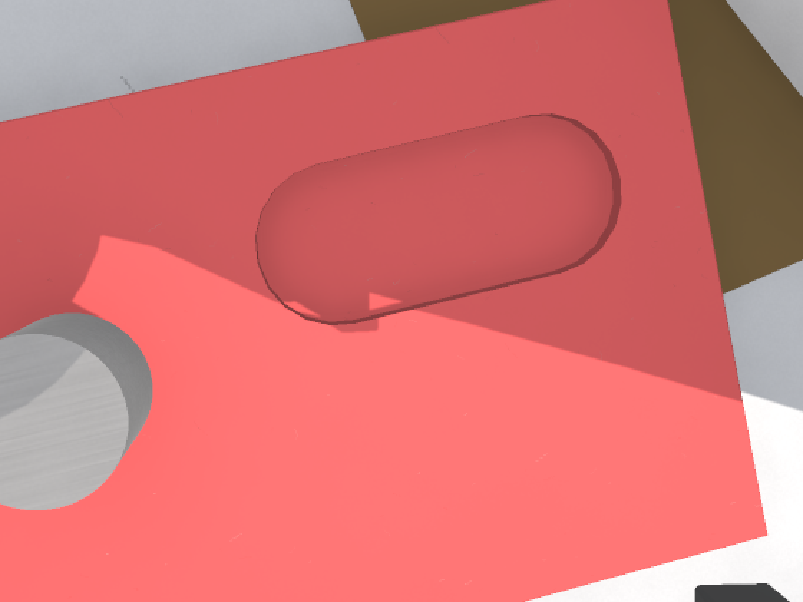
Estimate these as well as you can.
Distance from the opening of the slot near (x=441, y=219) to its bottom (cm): 0.6 centimeters
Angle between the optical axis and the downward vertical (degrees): 10 deg
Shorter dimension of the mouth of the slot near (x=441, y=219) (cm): 4.2 centimeters
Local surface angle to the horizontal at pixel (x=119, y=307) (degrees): 0 deg
